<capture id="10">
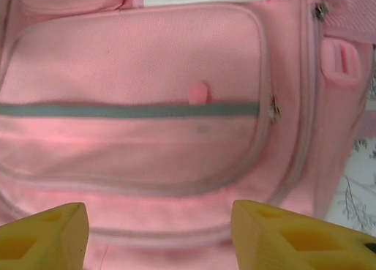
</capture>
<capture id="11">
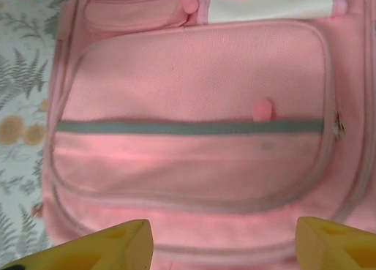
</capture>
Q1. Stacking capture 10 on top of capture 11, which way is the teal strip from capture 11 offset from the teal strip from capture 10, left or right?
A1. Right.

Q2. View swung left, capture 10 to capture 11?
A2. Yes.

